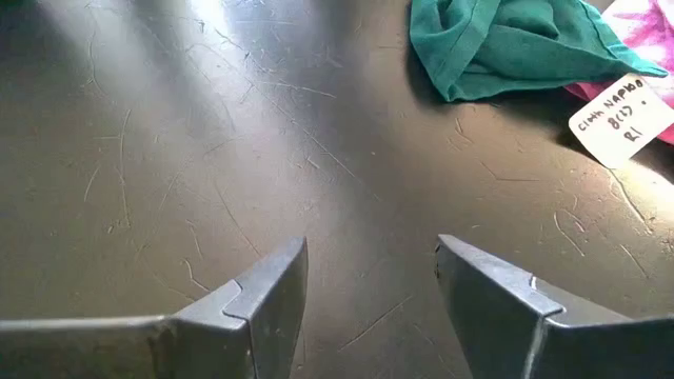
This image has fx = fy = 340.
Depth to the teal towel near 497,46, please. 0.189 m
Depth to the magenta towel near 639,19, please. 0.220 m
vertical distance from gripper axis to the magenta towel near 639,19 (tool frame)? up by 0.082 m
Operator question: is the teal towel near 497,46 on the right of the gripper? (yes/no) yes
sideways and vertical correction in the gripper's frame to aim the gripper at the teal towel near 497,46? right by 0.075 m and up by 0.064 m
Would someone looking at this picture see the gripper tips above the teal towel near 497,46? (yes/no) no
